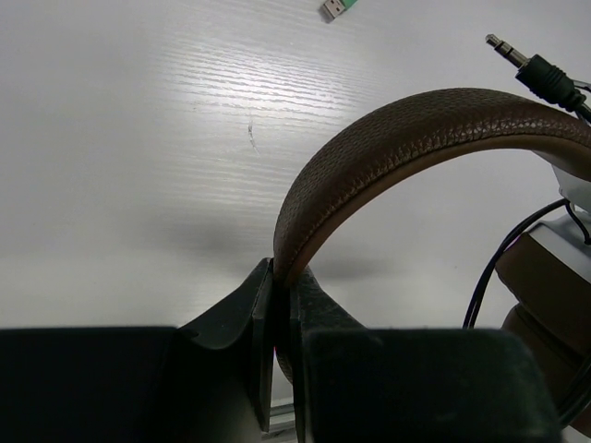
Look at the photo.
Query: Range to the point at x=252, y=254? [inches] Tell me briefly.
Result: The point at x=252, y=254 appears at a camera distance of 9.6 in.
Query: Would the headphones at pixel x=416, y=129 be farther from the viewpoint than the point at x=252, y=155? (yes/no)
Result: No
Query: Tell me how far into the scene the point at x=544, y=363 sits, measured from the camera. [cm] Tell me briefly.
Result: From the lens, the point at x=544, y=363 is about 14.8 cm away.
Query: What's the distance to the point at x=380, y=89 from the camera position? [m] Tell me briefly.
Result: The distance between the lens and the point at x=380, y=89 is 0.271 m.
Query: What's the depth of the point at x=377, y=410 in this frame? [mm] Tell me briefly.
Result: The z-distance from the camera to the point at x=377, y=410 is 29 mm.
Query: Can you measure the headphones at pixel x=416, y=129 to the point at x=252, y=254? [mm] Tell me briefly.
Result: Between the headphones at pixel x=416, y=129 and the point at x=252, y=254, the distance is 165 mm.
